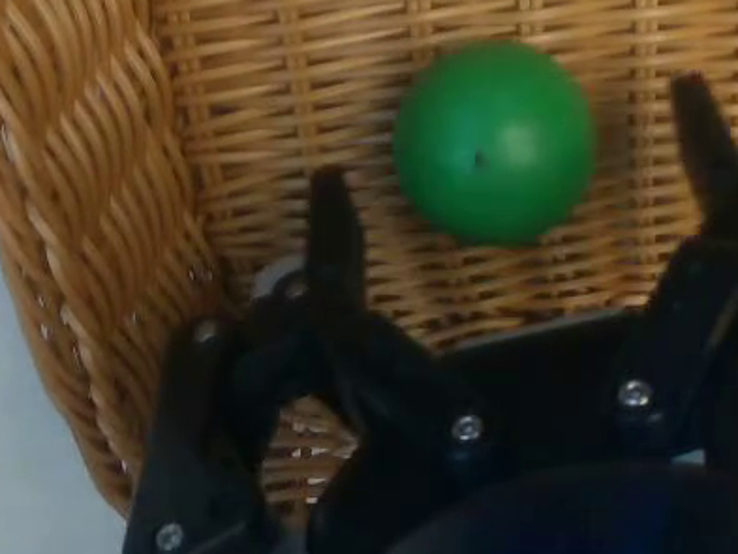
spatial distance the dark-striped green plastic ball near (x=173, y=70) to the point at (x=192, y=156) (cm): Can't see any dark-striped green plastic ball
